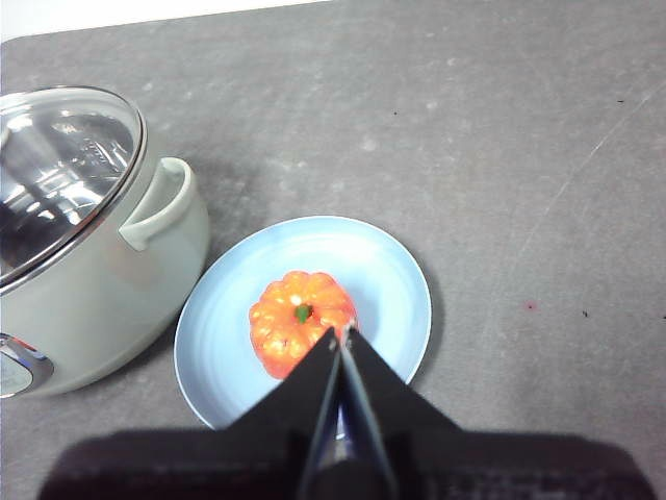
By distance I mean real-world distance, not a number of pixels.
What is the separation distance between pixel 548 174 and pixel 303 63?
0.36 meters

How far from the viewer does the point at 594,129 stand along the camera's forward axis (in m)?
0.45

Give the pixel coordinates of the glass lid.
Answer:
(58, 172)

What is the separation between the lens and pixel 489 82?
0.52m

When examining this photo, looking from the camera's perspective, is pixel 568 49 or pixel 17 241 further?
pixel 568 49

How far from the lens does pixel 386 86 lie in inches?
21.91

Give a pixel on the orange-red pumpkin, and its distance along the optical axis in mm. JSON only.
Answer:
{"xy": [303, 321], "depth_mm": 316}

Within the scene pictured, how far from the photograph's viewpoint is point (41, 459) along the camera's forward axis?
13.91 inches

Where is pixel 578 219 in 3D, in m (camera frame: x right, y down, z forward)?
(0.196, -0.024, 0.391)

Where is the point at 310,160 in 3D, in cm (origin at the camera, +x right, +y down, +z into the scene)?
(-3.3, -9.4, 50.4)

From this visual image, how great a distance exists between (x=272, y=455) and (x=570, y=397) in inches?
12.16

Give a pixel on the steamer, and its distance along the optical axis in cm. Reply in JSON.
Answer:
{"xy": [94, 292], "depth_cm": 31.5}

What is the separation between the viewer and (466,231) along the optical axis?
0.41 metres

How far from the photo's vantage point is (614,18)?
55.0cm

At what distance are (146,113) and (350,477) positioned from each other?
0.65 metres

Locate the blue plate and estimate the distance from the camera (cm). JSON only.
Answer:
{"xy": [391, 272], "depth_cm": 38.7}

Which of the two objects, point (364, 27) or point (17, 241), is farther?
point (364, 27)

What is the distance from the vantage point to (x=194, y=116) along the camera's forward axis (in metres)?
0.60

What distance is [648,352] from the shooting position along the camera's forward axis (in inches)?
12.44

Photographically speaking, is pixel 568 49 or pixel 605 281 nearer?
pixel 605 281

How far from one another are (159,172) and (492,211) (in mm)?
276
